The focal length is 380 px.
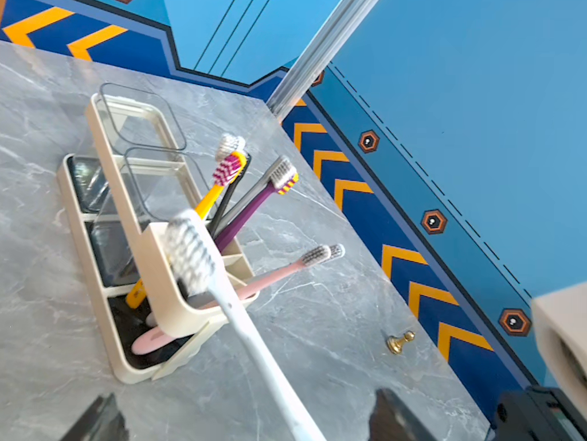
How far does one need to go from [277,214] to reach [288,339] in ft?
0.686

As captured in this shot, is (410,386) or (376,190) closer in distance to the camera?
(410,386)

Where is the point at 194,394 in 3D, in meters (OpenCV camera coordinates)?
(-0.092, 0.146, 0.351)

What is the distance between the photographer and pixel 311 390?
453 mm

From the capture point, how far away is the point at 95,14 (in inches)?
19.63

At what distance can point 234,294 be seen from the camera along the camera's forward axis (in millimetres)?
214

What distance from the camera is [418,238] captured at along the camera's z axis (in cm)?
78.5

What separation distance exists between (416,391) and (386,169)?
0.393m

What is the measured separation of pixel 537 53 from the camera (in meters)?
0.655

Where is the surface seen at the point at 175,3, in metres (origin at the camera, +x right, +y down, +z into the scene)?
(-0.187, -0.319, 0.566)

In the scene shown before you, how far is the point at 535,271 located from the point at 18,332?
28.58 inches

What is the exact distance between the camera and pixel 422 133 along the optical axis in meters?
0.764

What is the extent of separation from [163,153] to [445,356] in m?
0.656

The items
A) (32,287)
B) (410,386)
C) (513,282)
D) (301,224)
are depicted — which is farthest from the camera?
(513,282)

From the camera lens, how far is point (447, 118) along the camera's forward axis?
2.422 ft

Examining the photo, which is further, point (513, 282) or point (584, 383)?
point (513, 282)

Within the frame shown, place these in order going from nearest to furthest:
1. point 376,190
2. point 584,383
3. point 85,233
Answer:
1. point 584,383
2. point 85,233
3. point 376,190

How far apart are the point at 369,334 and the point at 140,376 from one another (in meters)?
0.370

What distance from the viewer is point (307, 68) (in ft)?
2.833

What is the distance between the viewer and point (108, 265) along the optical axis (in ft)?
1.113

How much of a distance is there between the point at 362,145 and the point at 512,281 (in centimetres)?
35.4

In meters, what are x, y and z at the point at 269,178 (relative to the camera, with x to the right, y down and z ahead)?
(-0.021, -0.032, 0.303)
